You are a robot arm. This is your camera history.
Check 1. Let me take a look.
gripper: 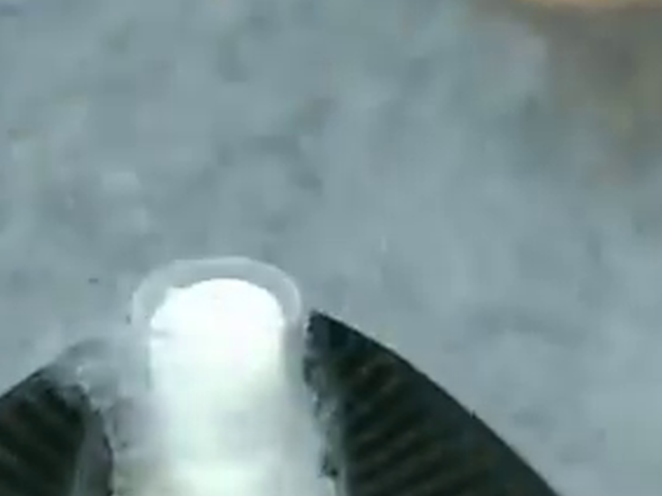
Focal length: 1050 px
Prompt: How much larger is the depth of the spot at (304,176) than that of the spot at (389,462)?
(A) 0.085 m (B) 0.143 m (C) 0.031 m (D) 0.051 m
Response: (A) 0.085 m

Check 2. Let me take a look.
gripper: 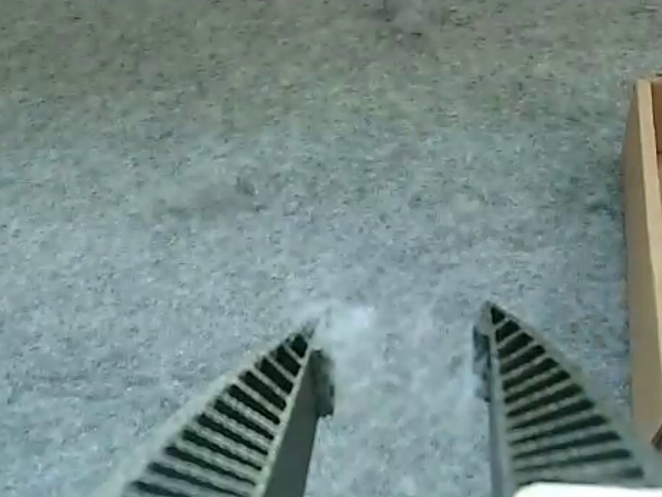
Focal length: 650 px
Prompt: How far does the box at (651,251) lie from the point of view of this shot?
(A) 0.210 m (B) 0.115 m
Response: (A) 0.210 m

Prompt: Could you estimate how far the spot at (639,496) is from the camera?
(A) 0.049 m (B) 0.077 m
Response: (B) 0.077 m

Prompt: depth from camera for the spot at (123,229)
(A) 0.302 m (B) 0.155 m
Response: (A) 0.302 m

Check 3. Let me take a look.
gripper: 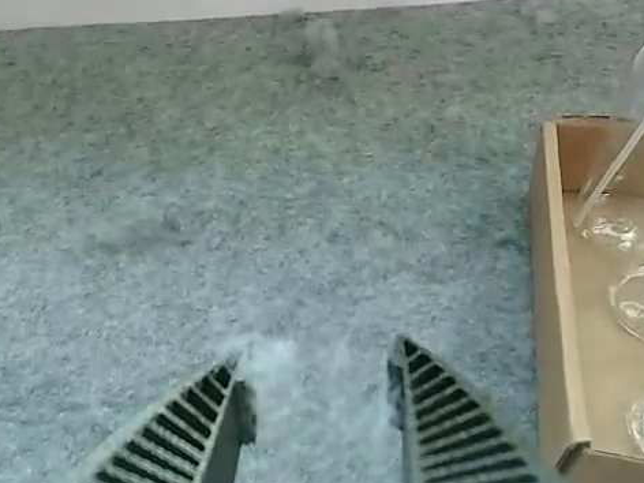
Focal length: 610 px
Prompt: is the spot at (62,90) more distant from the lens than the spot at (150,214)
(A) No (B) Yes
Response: (B) Yes

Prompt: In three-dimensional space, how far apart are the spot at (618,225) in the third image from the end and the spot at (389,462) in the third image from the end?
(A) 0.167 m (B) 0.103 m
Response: (B) 0.103 m

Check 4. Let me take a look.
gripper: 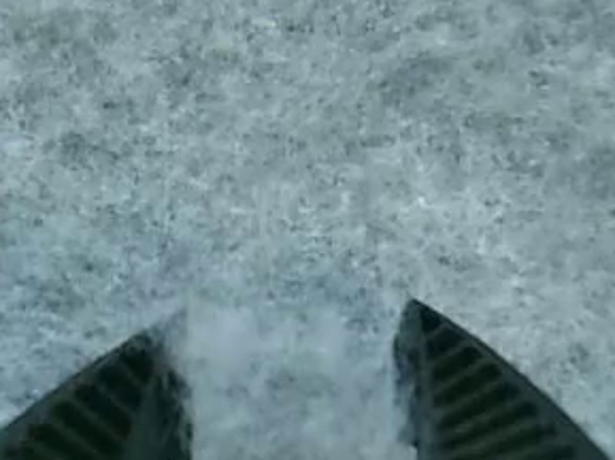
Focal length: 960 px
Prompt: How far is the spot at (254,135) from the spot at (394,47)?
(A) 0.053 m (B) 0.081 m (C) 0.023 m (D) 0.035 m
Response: (C) 0.023 m

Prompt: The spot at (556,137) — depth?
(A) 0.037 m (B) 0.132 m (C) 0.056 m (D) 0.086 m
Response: (B) 0.132 m

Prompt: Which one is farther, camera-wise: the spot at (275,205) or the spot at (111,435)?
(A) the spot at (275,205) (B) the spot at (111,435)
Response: (A) the spot at (275,205)

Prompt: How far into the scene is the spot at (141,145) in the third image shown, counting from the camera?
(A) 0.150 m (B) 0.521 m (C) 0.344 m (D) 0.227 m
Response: (C) 0.344 m

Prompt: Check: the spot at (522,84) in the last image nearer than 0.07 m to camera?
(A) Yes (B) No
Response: (B) No

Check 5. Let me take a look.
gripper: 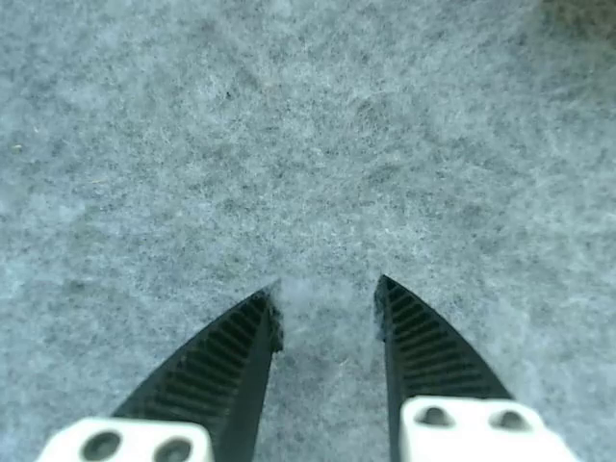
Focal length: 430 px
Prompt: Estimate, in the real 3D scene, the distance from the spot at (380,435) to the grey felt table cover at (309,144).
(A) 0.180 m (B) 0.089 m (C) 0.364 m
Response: (B) 0.089 m

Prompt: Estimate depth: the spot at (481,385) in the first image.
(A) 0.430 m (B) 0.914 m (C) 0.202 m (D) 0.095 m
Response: (C) 0.202 m

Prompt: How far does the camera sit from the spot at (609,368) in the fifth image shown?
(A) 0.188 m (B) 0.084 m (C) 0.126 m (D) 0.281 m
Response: (C) 0.126 m

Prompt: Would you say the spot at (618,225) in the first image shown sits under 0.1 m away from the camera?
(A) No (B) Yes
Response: (A) No

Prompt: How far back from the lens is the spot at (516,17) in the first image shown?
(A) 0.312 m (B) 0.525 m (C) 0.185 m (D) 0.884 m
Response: (C) 0.185 m

